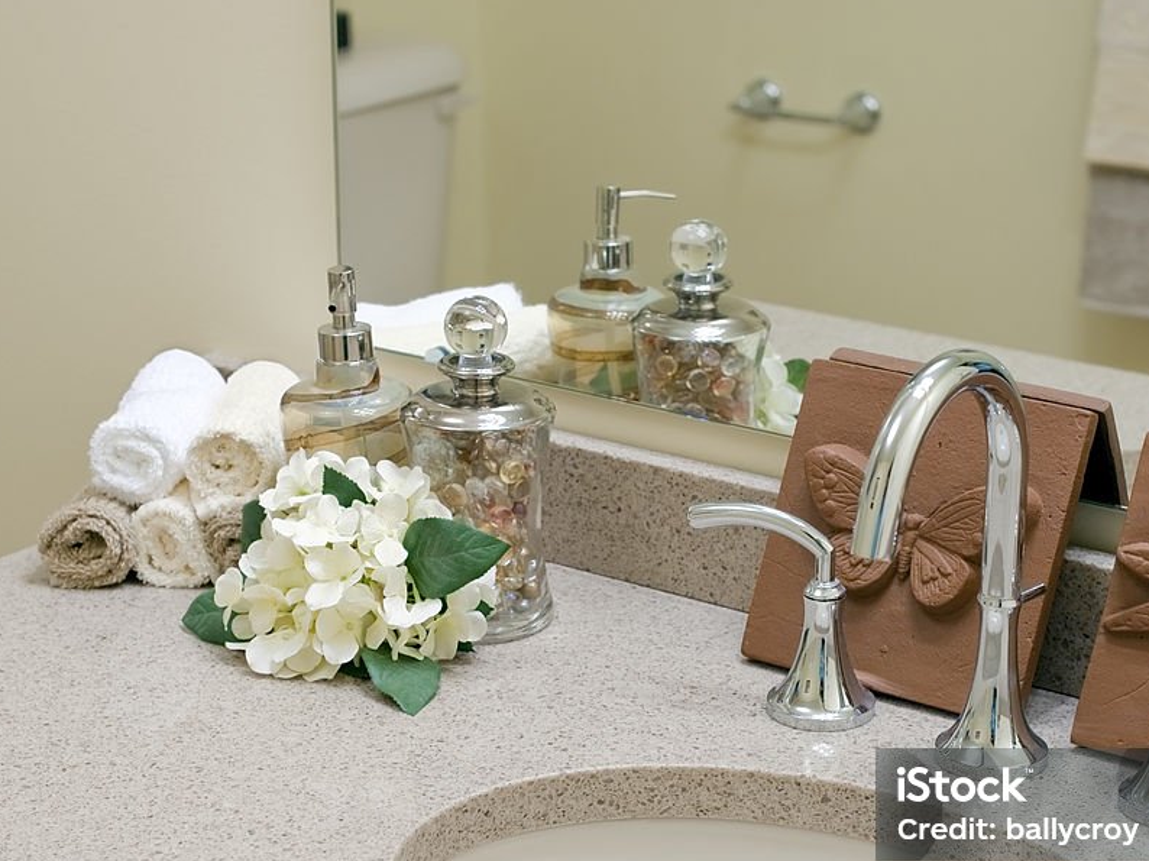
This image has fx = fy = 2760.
Input: Determine the physical width of the flower arrangement at pixel x=353, y=579.
Output: 0.15 m
Input: Determine the physical width of the pump nozzle at pixel x=345, y=337.
Output: 0.03 m
Input: how long the pump nozzle at pixel x=345, y=337 in real life
Output: 0.07 m
Input: Length of the straight line joining the pump nozzle at pixel x=345, y=337 and the flower arrangement at pixel x=353, y=579?
Output: 0.15 m
Input: How far from the camera would you say the pump nozzle at pixel x=345, y=337 is?
Output: 1.52 m
